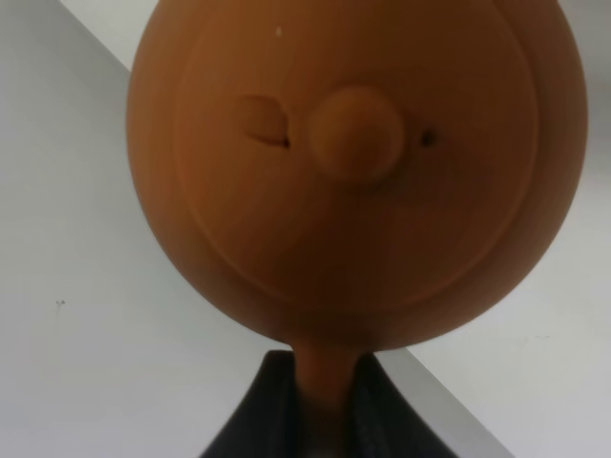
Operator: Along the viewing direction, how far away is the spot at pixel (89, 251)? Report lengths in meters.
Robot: 0.387 m
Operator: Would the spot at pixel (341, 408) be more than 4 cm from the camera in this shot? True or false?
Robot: True
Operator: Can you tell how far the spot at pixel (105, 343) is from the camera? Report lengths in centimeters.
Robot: 39.0 cm
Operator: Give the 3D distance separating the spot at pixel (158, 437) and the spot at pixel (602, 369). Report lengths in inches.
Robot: 11.3 in
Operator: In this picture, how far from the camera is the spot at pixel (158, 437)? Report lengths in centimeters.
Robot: 40.6 cm
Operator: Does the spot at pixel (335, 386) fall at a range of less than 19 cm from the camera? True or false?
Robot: True
